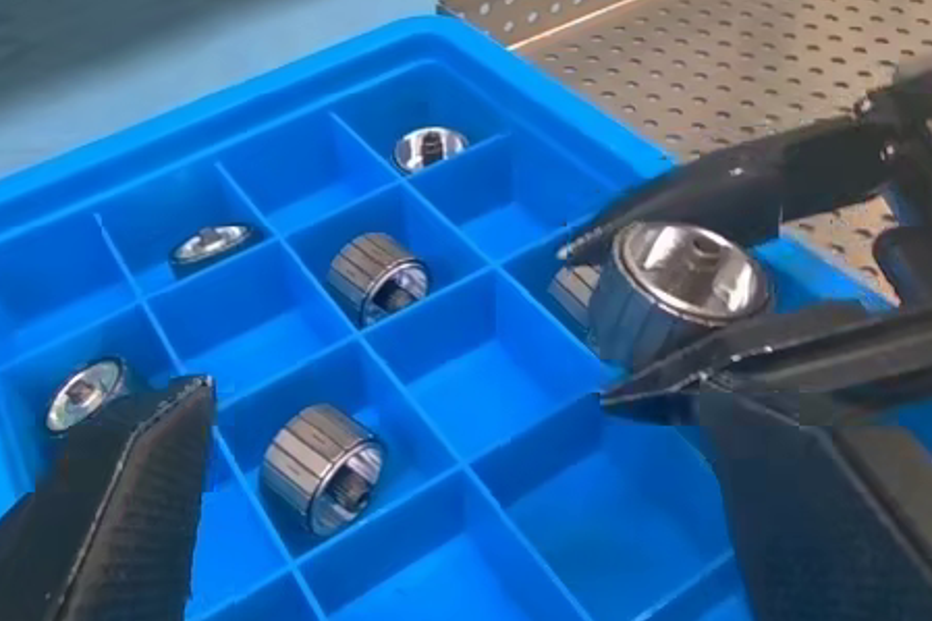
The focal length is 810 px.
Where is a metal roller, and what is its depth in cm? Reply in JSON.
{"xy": [378, 279], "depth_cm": 27.0}
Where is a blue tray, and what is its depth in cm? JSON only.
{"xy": [530, 597], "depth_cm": 20.6}
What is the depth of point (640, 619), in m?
0.19
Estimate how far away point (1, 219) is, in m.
0.28
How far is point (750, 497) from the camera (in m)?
0.09
